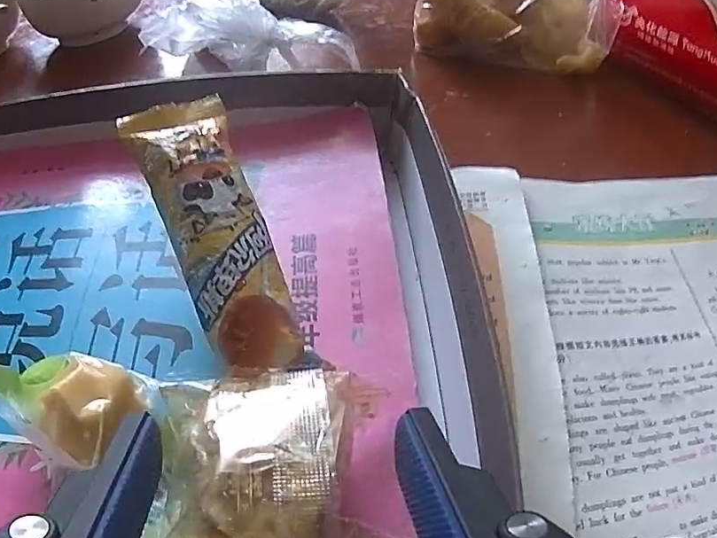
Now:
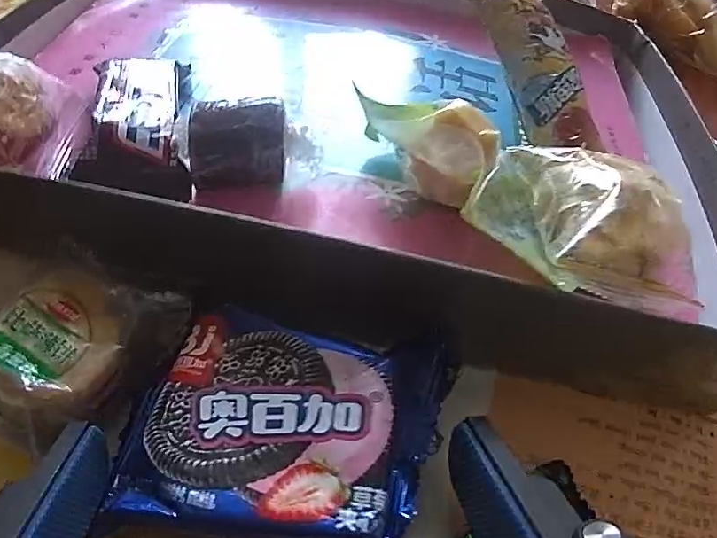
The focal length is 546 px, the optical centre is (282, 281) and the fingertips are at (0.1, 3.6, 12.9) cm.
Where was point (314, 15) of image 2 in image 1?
[30, 194]
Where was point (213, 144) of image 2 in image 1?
out of view
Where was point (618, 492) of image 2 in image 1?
out of view
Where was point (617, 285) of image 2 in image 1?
out of view
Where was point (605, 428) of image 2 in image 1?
out of view
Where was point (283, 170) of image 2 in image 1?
out of view
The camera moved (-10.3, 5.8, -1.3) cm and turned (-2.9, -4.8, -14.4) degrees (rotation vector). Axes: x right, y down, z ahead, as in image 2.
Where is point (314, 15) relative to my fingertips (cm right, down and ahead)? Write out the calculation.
Match in image 1: (30, 194)
Lens distortion: too large to triangulate
Estimated depth ≈ 25.9 cm
Right of the camera ≈ 1.7 cm
Down from the camera ≈ -13.8 cm
From the fingertips = (right, down, depth) − fingertips = (1.7, -13.8, 25.9) − (0.1, 3.6, 12.9) = (1.6, -17.4, 13.0) cm
Between the fingers? no
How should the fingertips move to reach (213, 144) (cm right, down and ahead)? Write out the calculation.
Match in image 1: out of view, so can't triangulate
Estimated depth ≈ 15.5 cm
Right of the camera = (x − centre x) × depth / focal length = (213 − 282) × 15.5 / 546 = -2.0 cm
Down from the camera = (y − centre y) × depth / focal length = (144 − 281) × 15.5 / 546 = -3.9 cm
From the fingertips = (right, down, depth) − fingertips = (-2.0, -3.9, 15.5) − (0.1, 3.6, 12.9) = (-2.1, -7.5, 2.6) cm
Between the fingers? no
